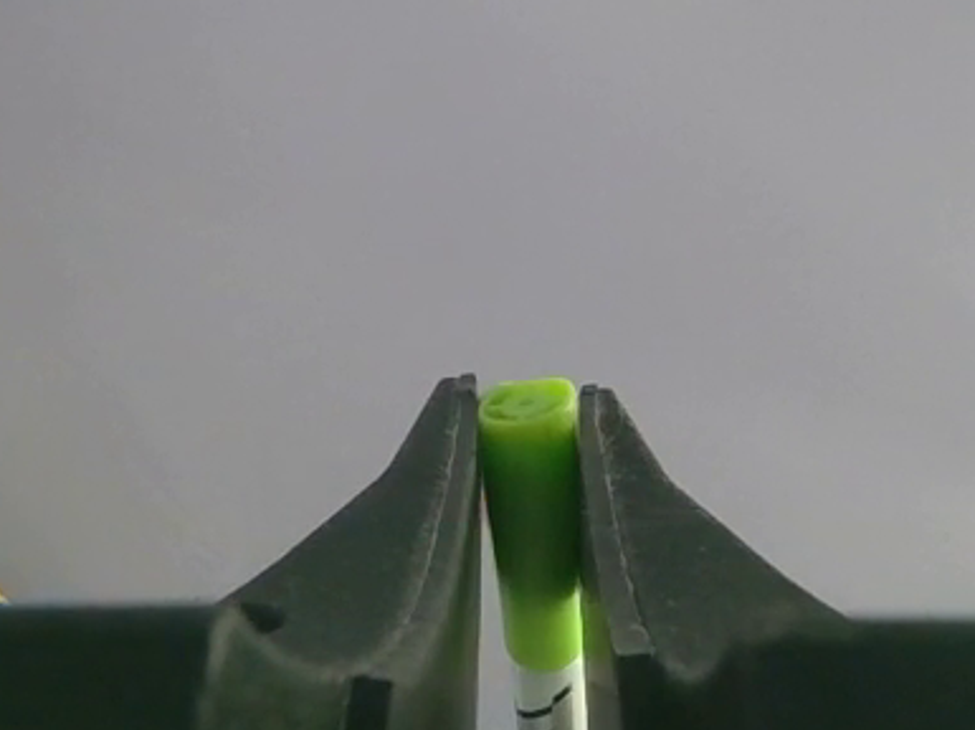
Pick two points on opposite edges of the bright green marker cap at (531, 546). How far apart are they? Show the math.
Real span ~ 3.9 cm
Endpoints: (526, 381), (535, 668)
Span in the image = sqrt((535 - 526)**2 + (668 - 381)**2) = 287 px
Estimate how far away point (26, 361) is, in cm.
84.9
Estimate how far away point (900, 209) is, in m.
0.855
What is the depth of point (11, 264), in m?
0.858
